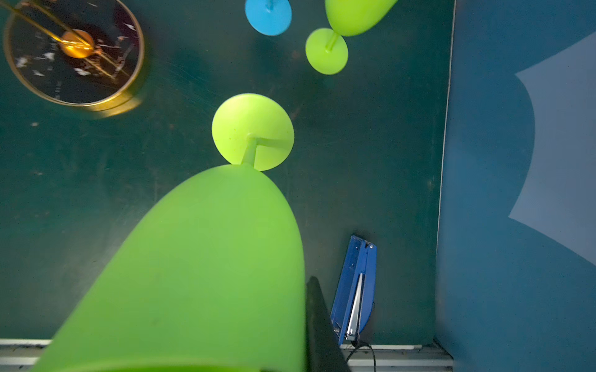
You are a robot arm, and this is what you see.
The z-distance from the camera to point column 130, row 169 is 30 cm.
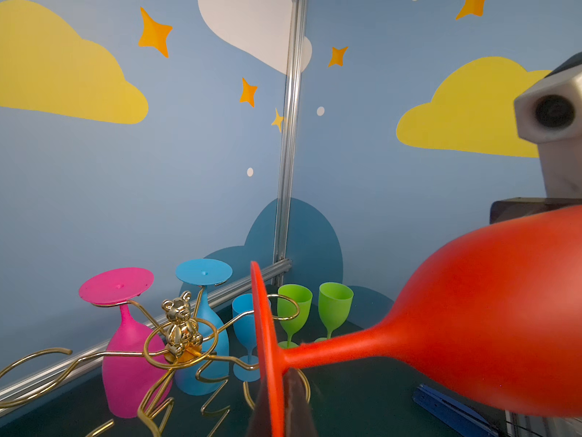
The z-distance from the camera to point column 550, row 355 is 8 cm.
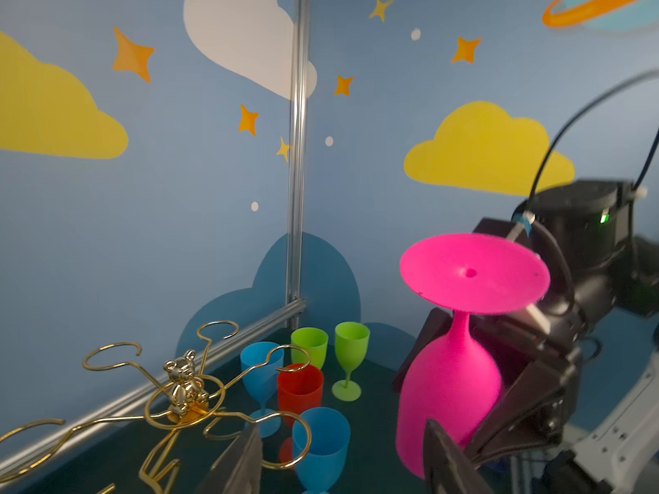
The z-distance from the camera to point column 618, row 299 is 23 cm.
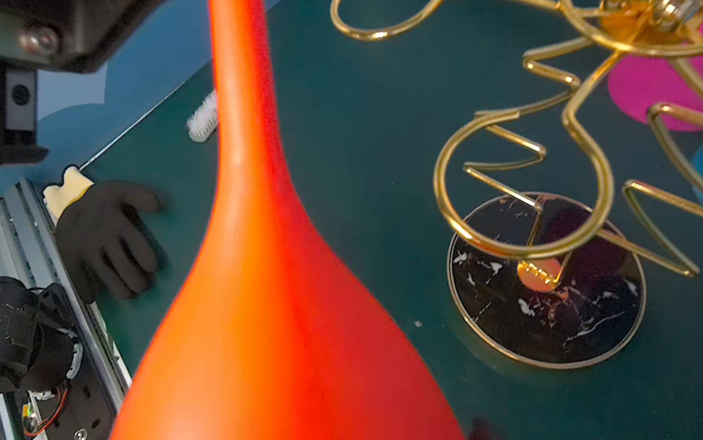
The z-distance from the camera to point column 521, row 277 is 43 cm.
